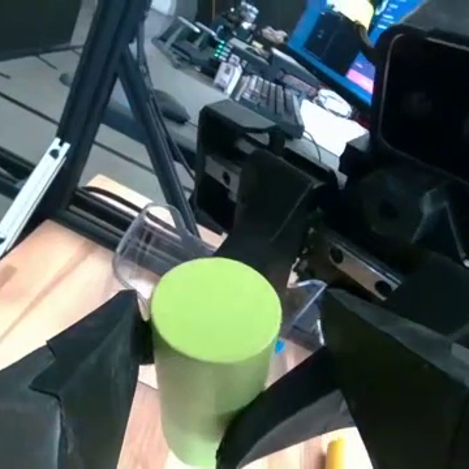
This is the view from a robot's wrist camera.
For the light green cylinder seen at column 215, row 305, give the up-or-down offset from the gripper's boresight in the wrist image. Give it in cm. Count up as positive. 0.8
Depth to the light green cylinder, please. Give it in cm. 9.5
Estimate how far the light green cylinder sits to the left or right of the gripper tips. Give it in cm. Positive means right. -0.7
